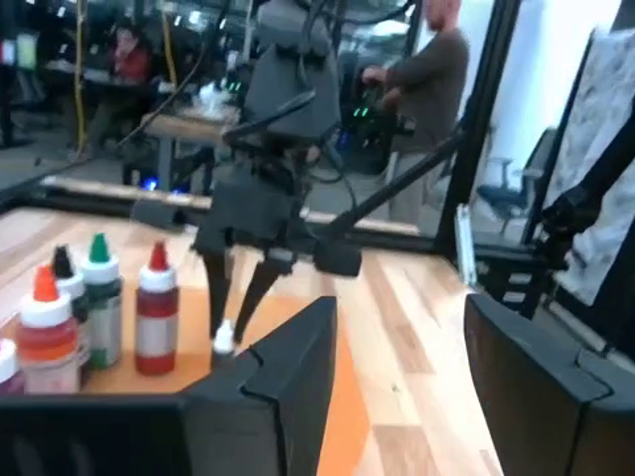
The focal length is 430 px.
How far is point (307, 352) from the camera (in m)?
0.075
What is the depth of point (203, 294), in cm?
40.3
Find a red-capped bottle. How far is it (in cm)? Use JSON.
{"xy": [158, 292], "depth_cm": 34.7}
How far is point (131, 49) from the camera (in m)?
3.460
